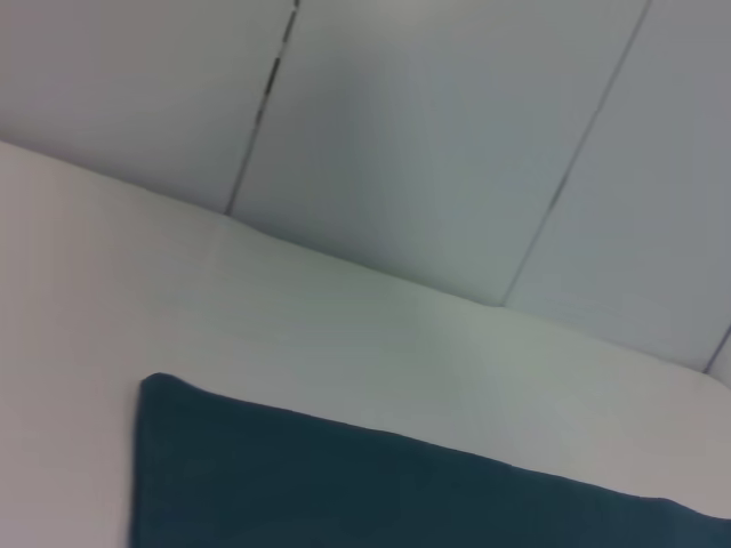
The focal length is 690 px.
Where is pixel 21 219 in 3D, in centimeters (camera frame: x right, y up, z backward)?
(-28.7, 5.0, -59.9)

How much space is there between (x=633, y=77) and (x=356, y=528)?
28.14 inches

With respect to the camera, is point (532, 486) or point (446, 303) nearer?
point (532, 486)

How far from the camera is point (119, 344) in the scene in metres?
0.474

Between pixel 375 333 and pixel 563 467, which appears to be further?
pixel 375 333

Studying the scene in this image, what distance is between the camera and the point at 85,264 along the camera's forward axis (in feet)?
1.862

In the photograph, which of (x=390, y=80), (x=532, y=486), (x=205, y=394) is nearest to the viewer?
(x=205, y=394)

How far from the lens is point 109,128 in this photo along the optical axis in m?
0.773

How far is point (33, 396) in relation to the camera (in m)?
0.385

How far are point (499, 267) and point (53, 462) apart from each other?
2.290 feet

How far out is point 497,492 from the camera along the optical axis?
19.24 inches

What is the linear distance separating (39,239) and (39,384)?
217mm

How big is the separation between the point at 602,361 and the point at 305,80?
525 millimetres

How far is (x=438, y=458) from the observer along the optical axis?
1.635 feet

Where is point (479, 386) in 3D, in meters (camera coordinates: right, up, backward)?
(0.116, -0.103, -0.664)

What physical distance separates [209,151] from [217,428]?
462 mm

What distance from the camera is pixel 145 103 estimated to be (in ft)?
2.529

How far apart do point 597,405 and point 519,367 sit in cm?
9.1

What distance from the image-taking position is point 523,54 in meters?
0.834

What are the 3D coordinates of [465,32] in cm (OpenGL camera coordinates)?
(12.4, 28.5, -81.0)

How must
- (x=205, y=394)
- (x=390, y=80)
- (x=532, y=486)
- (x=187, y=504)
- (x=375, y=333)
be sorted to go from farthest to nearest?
(x=390, y=80), (x=375, y=333), (x=532, y=486), (x=205, y=394), (x=187, y=504)

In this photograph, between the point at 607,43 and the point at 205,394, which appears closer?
the point at 205,394

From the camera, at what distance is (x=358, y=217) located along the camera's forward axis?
2.866 ft
